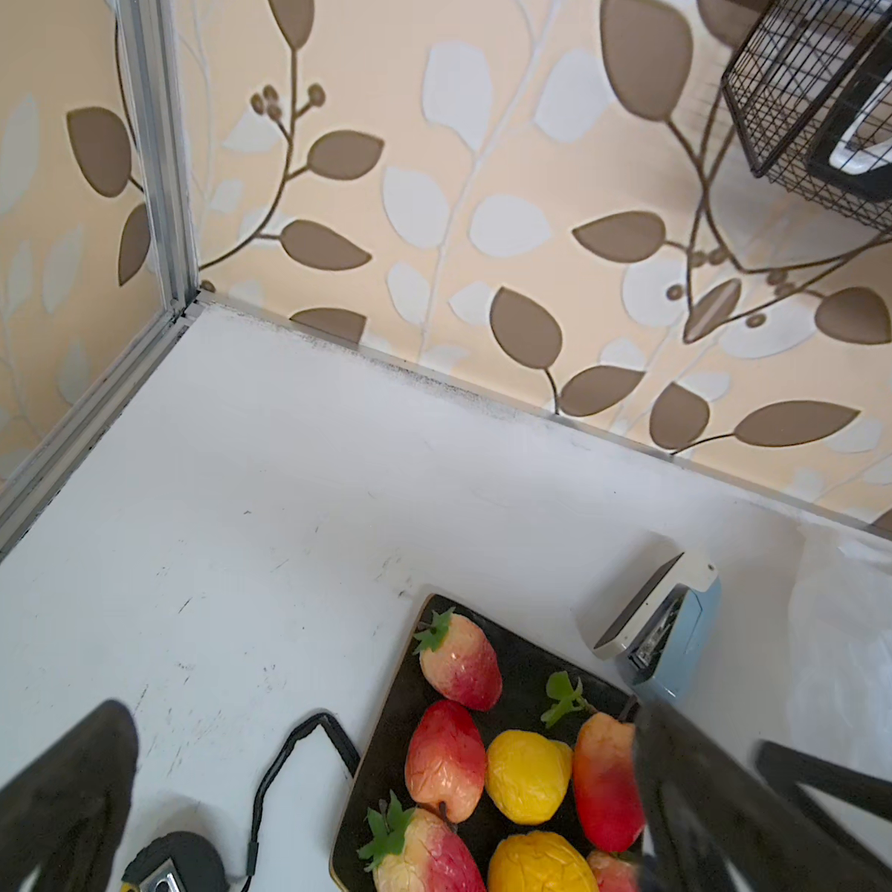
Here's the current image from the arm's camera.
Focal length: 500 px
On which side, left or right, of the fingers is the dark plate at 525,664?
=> The dark plate at 525,664? right.
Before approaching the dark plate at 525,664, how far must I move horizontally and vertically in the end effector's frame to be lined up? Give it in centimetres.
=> Shift 11.8 cm right and 25.0 cm down.
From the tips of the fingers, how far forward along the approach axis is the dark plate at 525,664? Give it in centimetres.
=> 23.2 cm.
